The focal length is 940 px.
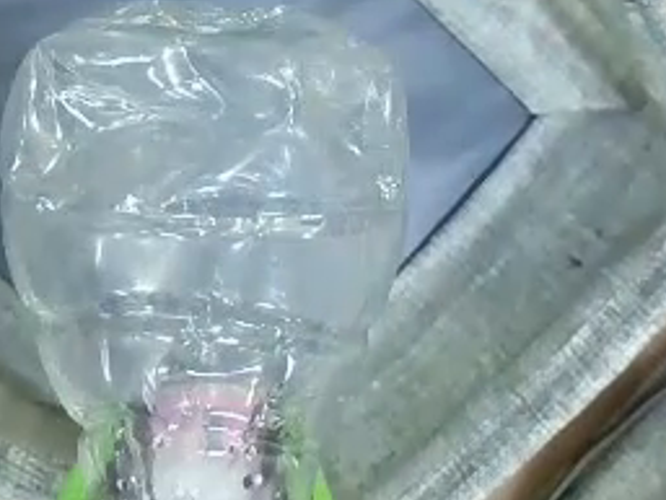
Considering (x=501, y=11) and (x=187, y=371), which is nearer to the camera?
(x=187, y=371)

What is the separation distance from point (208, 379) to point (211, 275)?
0.013 metres

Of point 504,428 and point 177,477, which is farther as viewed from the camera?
point 504,428

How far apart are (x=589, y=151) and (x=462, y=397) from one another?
0.331 feet

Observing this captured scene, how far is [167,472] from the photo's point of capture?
113 mm

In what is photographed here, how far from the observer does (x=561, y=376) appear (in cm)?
31.8

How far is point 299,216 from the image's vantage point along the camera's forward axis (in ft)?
0.407

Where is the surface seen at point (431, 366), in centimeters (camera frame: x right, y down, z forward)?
(3.8, 4.4, 35.6)

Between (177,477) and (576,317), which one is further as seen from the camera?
(576,317)

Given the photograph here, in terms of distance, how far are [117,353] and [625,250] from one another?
239mm

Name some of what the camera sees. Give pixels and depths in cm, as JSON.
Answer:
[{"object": "bottle", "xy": [208, 239], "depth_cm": 12.1}]

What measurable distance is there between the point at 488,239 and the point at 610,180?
55 millimetres

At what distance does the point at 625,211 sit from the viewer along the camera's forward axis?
0.324 meters

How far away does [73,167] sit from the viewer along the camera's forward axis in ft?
0.399

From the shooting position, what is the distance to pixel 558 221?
344mm

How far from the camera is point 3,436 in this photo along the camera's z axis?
0.272m

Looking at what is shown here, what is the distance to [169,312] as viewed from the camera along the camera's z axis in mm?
120

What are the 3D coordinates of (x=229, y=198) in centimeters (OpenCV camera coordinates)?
(-1.3, -0.7, 12.2)
